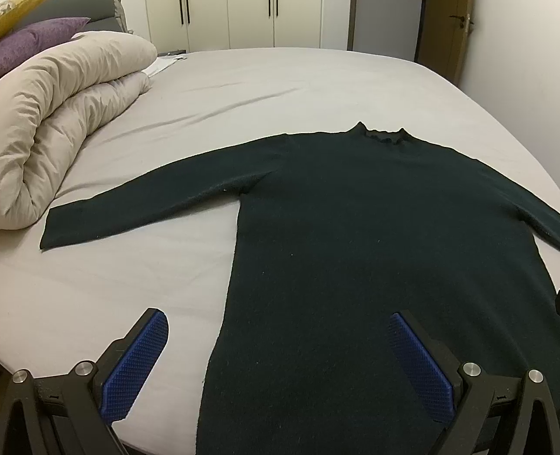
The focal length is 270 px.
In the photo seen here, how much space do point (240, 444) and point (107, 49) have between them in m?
0.979

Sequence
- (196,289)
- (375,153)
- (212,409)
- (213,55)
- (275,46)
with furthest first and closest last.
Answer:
(275,46) → (213,55) → (375,153) → (196,289) → (212,409)

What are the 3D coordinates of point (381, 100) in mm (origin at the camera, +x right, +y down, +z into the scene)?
(346, -436, 793)

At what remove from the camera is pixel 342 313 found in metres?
0.279

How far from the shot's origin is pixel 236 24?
6.339 ft

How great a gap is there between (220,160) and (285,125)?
0.222 meters

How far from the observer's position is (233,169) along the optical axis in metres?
0.478

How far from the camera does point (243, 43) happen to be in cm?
209.1

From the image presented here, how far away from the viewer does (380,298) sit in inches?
11.36

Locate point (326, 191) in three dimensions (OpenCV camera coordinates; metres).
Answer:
(0.074, -0.058, 0.419)

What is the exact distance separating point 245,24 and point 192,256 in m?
2.494

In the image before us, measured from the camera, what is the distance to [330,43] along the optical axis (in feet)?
8.004

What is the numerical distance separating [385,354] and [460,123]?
847mm

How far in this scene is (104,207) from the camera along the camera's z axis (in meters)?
0.424

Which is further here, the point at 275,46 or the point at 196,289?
the point at 275,46

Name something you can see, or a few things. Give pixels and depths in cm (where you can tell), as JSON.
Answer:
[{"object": "bed", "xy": [285, 85], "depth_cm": 87.0}, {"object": "dark green long-sleeved sweater", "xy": [373, 237], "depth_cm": 35.2}, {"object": "rolled beige duvet", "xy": [33, 128]}]

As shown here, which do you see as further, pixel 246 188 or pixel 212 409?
pixel 246 188

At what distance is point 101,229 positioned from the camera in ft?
1.270
